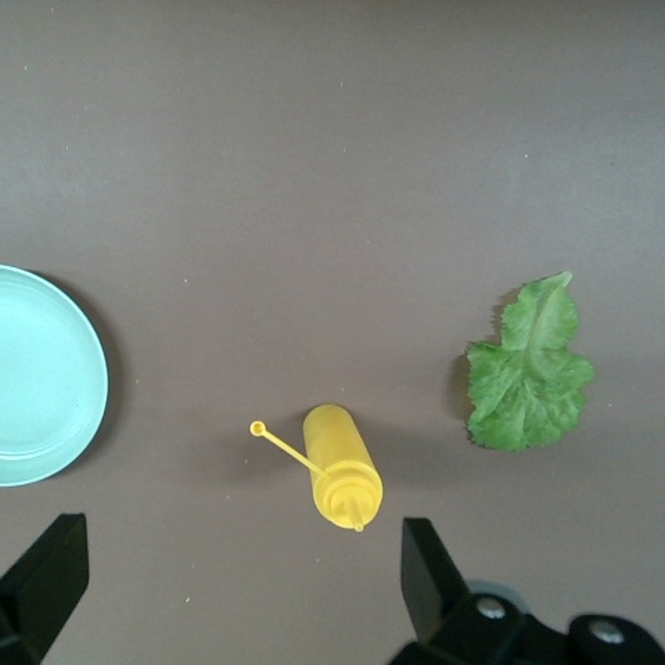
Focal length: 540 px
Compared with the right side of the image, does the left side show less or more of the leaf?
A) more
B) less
B)
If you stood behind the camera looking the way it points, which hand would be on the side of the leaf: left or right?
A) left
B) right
B)
